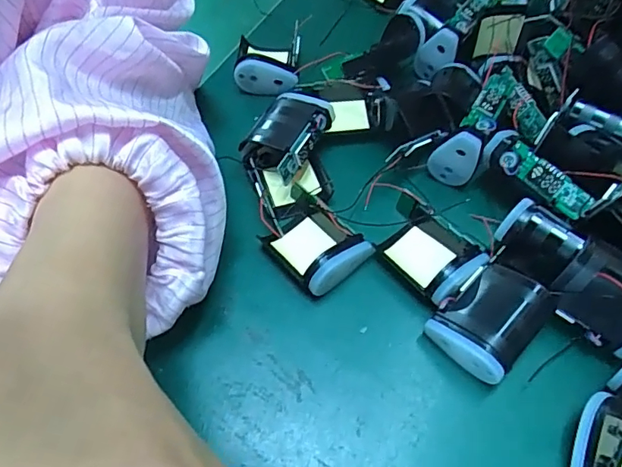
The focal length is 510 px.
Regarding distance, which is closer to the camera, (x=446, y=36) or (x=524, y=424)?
(x=524, y=424)

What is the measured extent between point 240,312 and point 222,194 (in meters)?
0.055

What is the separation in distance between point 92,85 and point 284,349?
0.135 metres

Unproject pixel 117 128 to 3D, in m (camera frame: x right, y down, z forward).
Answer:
(-0.067, -0.037, 0.178)

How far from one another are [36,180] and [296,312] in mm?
118

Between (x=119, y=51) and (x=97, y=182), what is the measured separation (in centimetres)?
6.3

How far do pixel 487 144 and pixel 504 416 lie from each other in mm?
120

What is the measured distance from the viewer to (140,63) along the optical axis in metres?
0.219

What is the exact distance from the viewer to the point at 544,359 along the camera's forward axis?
0.215 meters

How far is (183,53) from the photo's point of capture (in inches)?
9.38

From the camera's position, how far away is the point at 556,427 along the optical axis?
0.205 metres

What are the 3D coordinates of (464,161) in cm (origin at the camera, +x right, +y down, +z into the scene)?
(7.5, -3.5, 24.9)

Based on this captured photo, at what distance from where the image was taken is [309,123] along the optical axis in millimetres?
253

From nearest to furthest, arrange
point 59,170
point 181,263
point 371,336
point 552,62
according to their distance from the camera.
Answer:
point 59,170, point 181,263, point 371,336, point 552,62

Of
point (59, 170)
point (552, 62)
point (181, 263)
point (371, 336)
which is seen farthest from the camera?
point (552, 62)

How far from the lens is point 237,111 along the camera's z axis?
30.0cm

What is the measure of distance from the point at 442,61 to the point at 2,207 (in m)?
0.229

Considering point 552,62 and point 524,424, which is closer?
point 524,424

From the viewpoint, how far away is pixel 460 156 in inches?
9.70

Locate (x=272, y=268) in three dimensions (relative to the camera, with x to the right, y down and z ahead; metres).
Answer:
(-0.018, 0.017, 0.242)

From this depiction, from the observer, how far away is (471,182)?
10.19 inches

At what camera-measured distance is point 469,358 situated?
0.206 meters

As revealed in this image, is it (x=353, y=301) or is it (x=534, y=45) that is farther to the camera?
(x=534, y=45)
